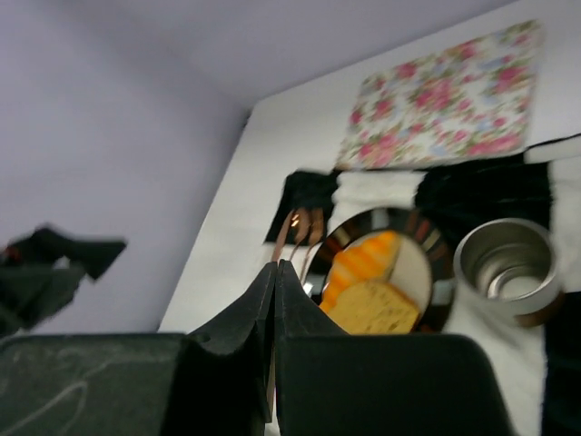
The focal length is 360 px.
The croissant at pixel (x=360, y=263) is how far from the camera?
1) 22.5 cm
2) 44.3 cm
2) 44.3 cm
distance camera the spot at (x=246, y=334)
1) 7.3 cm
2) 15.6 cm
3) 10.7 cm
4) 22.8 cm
1) 7.3 cm
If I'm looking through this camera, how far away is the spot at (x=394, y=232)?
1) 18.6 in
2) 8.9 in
1) 18.6 in
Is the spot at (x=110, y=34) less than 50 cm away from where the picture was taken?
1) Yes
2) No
2) No
